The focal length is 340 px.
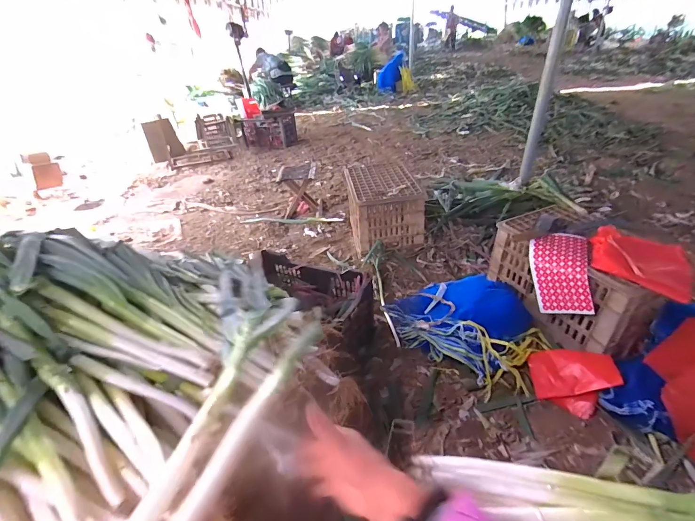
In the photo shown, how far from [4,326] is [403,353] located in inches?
40.16

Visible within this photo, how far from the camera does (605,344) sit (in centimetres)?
101.9

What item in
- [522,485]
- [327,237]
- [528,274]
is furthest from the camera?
[327,237]

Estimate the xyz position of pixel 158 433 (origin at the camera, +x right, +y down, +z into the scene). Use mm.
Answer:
(-382, 351, 693)

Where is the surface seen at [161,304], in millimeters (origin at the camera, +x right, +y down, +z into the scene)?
(-424, 102, 783)

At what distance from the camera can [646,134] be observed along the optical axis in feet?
7.110

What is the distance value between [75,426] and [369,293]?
82.3 cm

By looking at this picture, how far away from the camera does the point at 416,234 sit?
1.670m

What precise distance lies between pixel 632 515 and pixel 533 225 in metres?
0.933

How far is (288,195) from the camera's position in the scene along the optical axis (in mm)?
2362

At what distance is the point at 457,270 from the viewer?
1568mm

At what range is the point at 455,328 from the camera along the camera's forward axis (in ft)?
3.696

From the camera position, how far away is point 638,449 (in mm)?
868

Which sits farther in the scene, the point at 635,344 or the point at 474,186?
the point at 474,186

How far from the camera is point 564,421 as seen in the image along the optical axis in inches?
37.93

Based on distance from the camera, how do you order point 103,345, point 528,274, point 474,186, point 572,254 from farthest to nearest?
1. point 474,186
2. point 528,274
3. point 572,254
4. point 103,345

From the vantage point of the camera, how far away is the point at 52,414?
57.4 cm

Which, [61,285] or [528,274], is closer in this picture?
[61,285]

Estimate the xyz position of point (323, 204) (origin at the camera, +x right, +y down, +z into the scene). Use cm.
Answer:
(-16.1, -37.3, 227.0)

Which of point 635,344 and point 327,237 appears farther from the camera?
point 327,237

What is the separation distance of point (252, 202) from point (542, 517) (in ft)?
7.286

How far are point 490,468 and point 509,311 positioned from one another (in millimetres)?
663

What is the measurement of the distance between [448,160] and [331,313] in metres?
2.051
